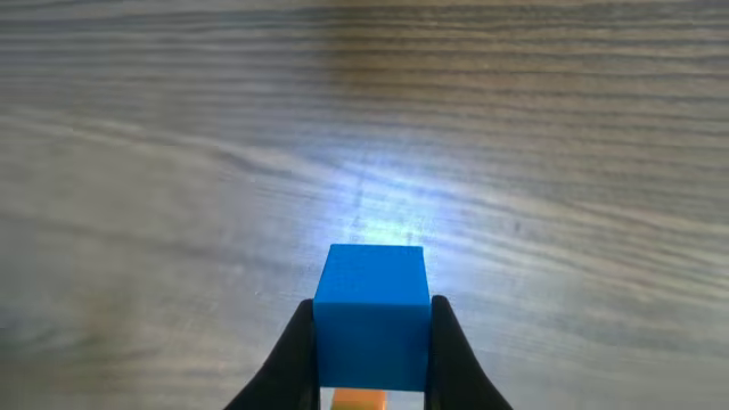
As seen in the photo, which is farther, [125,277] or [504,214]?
[125,277]

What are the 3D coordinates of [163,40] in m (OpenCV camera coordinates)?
(-0.118, -0.100, 0.219)

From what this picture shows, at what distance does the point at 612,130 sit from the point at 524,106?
0.053 meters

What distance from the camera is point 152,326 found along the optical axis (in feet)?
0.895

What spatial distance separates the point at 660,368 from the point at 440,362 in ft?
0.881

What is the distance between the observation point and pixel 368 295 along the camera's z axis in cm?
8.5

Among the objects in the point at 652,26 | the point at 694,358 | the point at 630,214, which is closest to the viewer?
the point at 652,26

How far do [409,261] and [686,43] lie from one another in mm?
217

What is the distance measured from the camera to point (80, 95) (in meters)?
0.232

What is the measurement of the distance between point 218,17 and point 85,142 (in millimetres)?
120

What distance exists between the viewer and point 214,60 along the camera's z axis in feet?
0.723

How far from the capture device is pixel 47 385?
0.297m

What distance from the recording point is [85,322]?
0.907ft

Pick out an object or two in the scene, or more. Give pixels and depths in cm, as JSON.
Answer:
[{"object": "blue cube", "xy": [373, 306], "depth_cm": 8.3}]

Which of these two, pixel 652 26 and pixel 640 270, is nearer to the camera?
pixel 652 26

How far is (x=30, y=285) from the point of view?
27.2cm

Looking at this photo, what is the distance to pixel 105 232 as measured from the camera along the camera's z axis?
25.5 centimetres

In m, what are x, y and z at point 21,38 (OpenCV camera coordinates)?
(-0.207, -0.104, 0.225)
